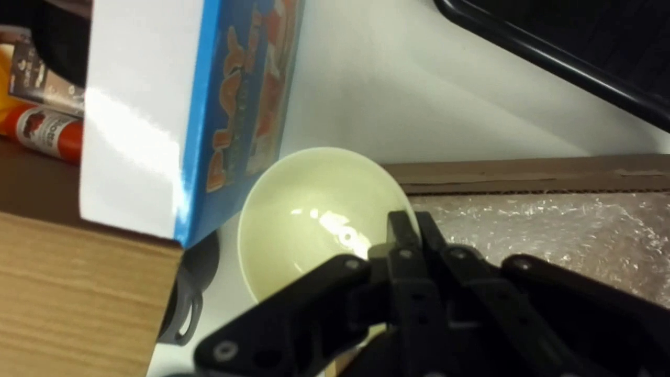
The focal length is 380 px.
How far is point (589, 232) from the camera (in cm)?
25.0
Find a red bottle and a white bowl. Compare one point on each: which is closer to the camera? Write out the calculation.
Red bottle: at (45, 130), depth ~ 26.5 cm
White bowl: at (324, 197), depth ~ 18.9 cm
Comparison: 18.9 < 26.5
Closer to the camera: white bowl
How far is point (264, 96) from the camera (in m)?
0.225
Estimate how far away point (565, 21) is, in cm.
27.2
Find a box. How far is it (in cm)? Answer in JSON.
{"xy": [191, 59], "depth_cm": 14.8}
